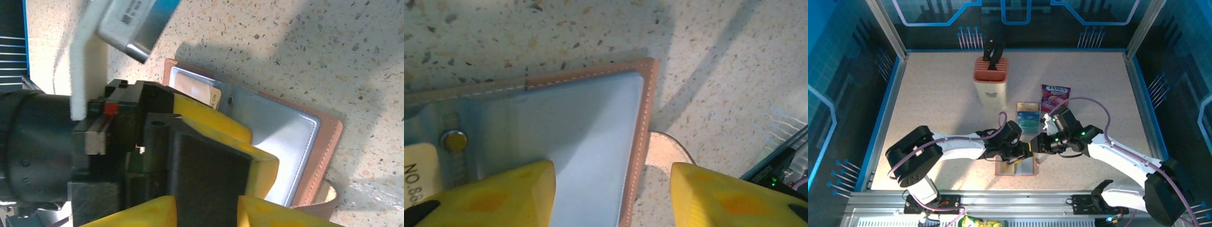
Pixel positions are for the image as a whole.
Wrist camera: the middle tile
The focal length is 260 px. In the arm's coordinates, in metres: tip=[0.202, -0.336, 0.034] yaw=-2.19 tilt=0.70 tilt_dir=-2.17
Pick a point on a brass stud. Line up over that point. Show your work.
Brass stud: at (454, 140)
Where the gripper would land: (590, 155)
Gap right in the image ≈ -0.040 m
Gap up in the image ≈ 0.025 m
Image right, in the arm's axes = (cos(yaw), sin(yaw)) = (cos(-2.19), sin(-2.19)) = (-0.580, -0.814)
Image up, in the arm's axes = (-sin(yaw), cos(yaw)) = (0.814, -0.580)
Move = gap right × image right + gap up × image up = -0.040 × (-0.580, -0.814) + 0.025 × (0.814, -0.580) = (0.044, 0.018) m
Target = tip + move = (0.202, -0.336) + (0.044, 0.018) = (0.246, -0.318) m
Distance to move = √(0.044² + 0.018²) = 0.048 m
Already lined up (within 0.02 m)? 0.048 ≥ 0.02, so no
